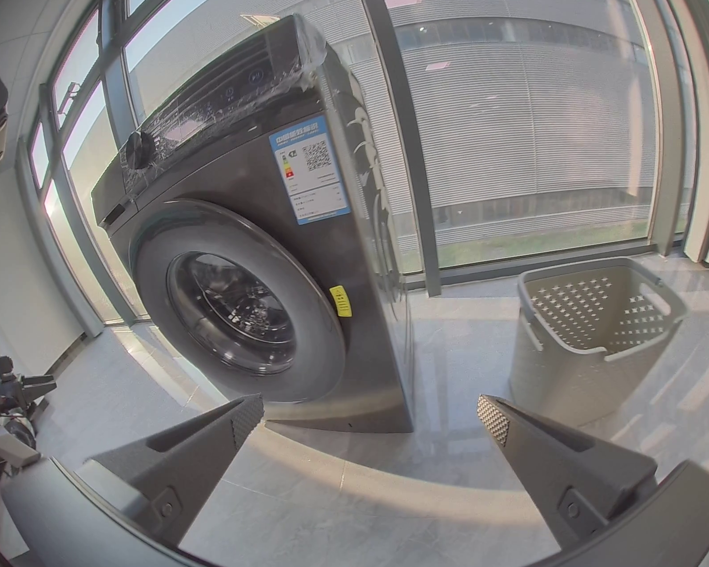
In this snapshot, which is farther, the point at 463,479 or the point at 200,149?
the point at 463,479

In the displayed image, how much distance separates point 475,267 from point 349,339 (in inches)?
36.10

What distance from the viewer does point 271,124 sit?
0.214 m

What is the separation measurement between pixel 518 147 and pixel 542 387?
884 mm

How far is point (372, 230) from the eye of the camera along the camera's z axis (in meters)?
0.305

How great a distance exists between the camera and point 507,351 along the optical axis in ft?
2.196

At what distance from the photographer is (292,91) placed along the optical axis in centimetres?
18.6

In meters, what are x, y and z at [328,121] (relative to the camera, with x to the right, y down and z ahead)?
(-0.029, -0.166, 0.207)

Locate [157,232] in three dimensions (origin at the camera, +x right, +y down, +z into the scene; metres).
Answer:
(-0.350, -0.089, 0.331)

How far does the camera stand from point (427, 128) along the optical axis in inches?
29.19

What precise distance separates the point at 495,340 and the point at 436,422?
0.370 meters

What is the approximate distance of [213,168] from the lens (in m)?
0.251

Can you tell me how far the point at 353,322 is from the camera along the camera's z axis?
0.347 meters

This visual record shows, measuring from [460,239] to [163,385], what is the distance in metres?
1.700

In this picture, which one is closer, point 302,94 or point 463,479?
point 302,94

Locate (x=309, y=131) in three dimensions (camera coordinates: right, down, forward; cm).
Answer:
(-4.9, -15.9, 21.3)

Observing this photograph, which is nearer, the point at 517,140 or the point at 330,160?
the point at 330,160

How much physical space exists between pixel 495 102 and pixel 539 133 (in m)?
0.228

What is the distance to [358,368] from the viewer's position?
1.347 ft

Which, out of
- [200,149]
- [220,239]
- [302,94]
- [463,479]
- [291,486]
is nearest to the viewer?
[302,94]

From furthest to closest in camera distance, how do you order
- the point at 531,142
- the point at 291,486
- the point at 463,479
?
the point at 531,142 > the point at 291,486 > the point at 463,479

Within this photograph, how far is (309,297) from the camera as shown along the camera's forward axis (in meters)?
0.327

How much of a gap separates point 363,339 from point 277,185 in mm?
256
